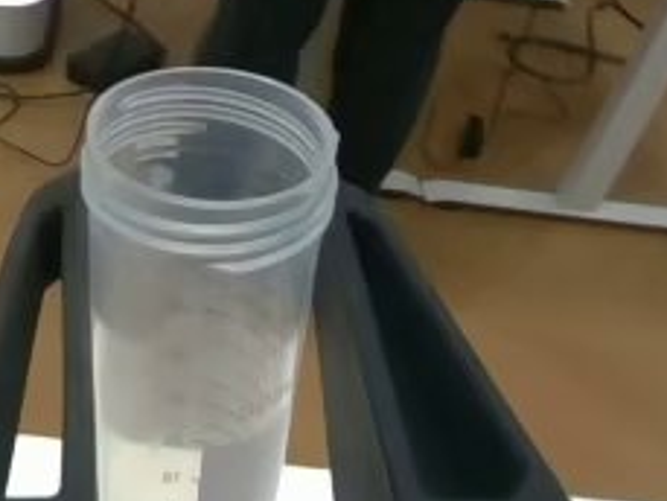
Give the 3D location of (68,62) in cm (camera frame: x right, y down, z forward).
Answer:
(-54.1, -38.7, 186.6)

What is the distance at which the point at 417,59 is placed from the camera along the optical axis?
1.411 metres

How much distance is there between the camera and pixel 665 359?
171.9 cm

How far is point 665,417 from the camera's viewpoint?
5.275 feet

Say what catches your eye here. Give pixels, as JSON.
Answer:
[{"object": "clear test tube", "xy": [205, 394]}]

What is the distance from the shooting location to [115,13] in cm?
214.2

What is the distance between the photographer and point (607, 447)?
1.527m

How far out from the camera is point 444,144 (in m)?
2.053

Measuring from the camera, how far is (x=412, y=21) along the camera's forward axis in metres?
1.358

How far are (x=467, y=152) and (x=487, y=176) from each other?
0.066 m

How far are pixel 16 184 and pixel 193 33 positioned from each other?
71.5 cm

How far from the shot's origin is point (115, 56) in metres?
1.888

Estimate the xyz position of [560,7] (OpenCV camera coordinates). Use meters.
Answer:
(0.587, -0.653, 2.711)
